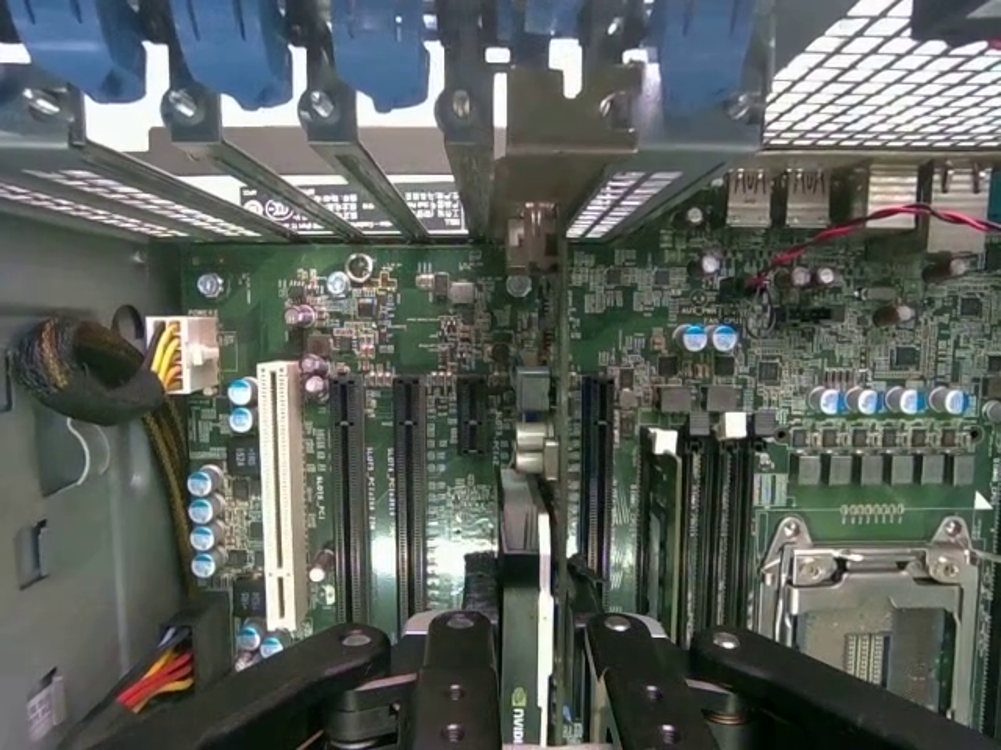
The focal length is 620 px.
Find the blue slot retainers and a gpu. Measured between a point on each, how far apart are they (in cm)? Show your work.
Blue slot retainers: at (377, 47), depth ≈ 7.8 cm
Gpu: at (527, 532), depth ≈ 13.9 cm
Gap across the image ≈ 8.0 cm
Depth gap = 13.9 - 7.8 = 6.1 cm
Distance = sqrt(gap across the image^2 + depth gap^2) = sqrt(8.0^2 + 6.1^2) = 10.1 cm
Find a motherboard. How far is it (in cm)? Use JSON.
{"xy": [876, 452], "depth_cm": 20.6}
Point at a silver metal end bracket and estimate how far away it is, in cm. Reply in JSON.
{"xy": [540, 147], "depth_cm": 9.2}
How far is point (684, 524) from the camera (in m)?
0.21
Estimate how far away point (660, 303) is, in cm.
20.1
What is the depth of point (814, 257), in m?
0.20
